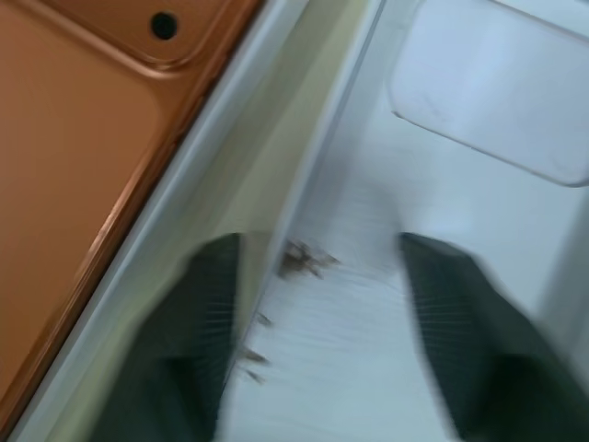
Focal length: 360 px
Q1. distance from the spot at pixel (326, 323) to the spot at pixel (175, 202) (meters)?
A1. 0.055 m

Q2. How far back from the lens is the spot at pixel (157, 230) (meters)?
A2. 0.090 m

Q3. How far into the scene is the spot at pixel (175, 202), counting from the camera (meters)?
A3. 0.092 m

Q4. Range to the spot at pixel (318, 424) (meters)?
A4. 0.108 m

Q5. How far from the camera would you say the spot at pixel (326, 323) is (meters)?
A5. 0.108 m

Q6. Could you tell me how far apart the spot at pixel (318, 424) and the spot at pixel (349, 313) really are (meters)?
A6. 0.035 m

